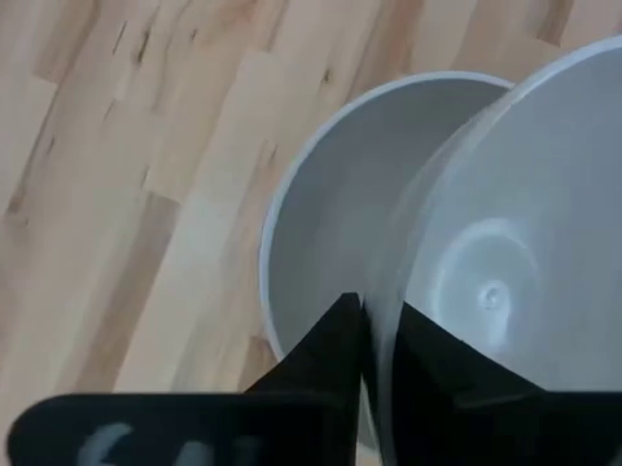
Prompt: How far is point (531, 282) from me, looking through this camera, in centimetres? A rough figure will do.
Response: 15 cm

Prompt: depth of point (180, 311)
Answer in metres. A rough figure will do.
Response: 0.36 m

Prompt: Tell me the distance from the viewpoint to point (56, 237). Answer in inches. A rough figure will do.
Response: 14 in

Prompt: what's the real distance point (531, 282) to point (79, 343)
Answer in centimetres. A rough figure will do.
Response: 35 cm

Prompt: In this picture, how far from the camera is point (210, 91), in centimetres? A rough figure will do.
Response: 36 cm

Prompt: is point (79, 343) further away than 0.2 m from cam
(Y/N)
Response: Y

